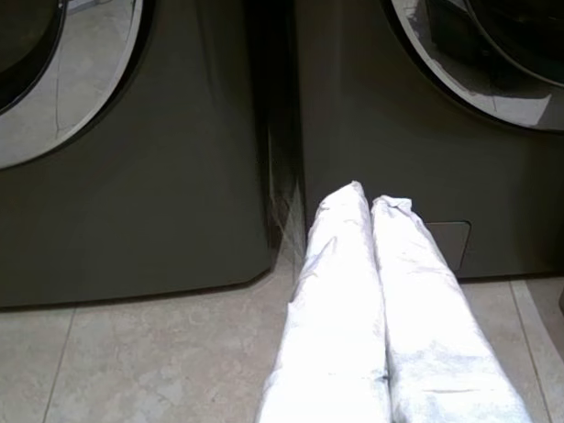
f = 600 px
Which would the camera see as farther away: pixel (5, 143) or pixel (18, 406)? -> pixel (18, 406)
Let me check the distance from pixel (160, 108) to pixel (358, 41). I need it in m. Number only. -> 0.230
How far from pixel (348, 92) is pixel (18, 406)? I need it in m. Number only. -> 0.625
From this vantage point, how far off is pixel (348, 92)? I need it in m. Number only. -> 0.662
